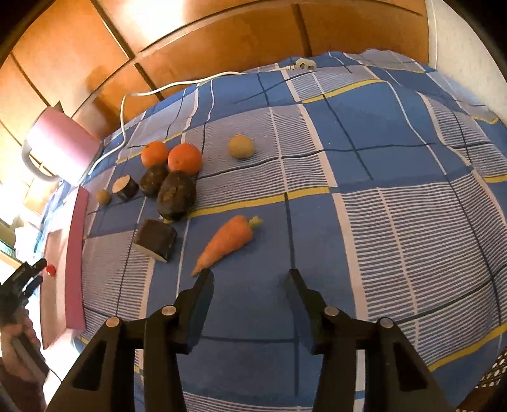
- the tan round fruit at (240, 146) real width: 0.026m
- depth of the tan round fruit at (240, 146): 0.181m
